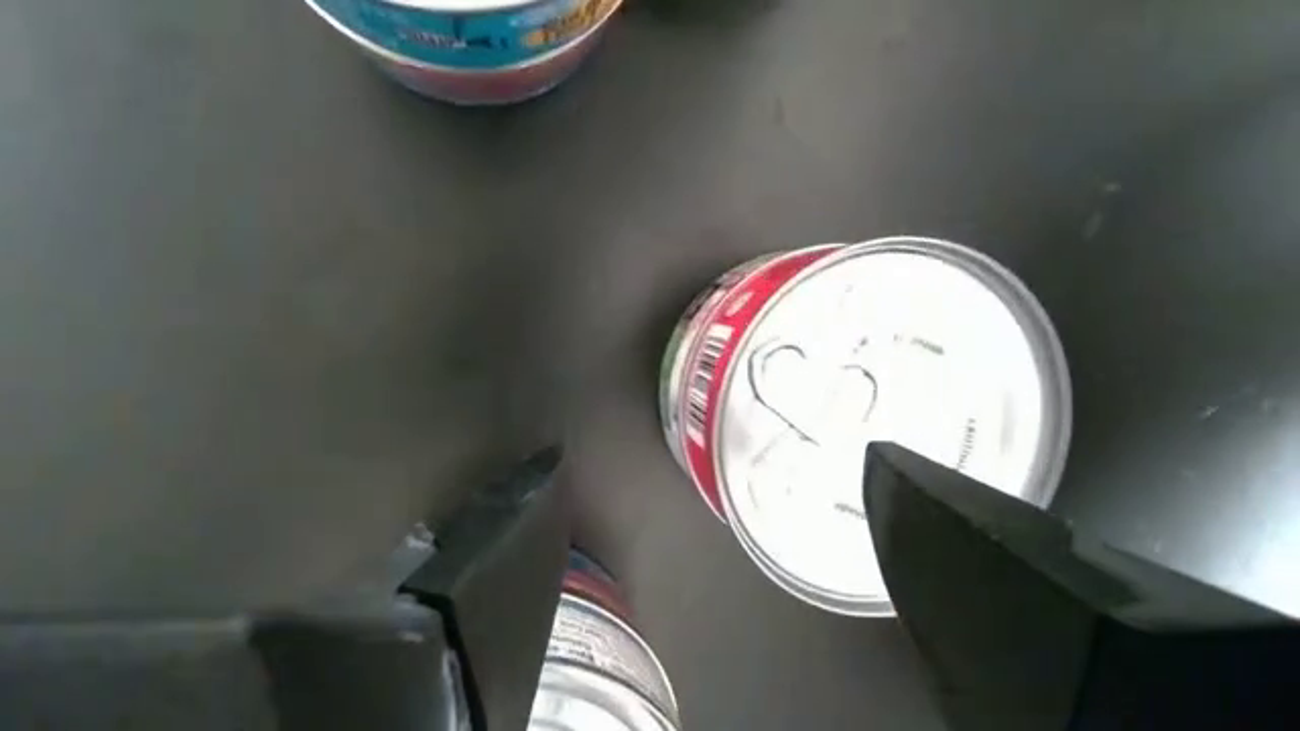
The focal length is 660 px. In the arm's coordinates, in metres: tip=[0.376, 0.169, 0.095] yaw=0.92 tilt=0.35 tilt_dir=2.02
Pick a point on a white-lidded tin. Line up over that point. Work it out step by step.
White-lidded tin: pixel (874, 342)
Spot straight below the gripper: (630, 409)
Offset right in the image ~ 0.046 m
Offset up in the image ~ 0.022 m
Image right, in the arm's axes = (cos(yaw), sin(yaw)) = (cos(0.92), sin(0.92)) = (0.606, 0.796)
Image up, in the arm's axes = (-sin(yaw), cos(yaw)) = (-0.796, 0.606)
Move = offset right * image right + offset up * image up = 0.046 * (0.606, 0.796) + 0.022 * (-0.796, 0.606) = (0.010, 0.050) m
New position = tip + move = (0.376, 0.169) + (0.010, 0.050) = (0.386, 0.219) m
Distance to move = sqrt(0.010**2 + 0.050**2) = 0.051 m
Lined up to begin with (within 0.02 m)? 0.051 >= 0.02, so no
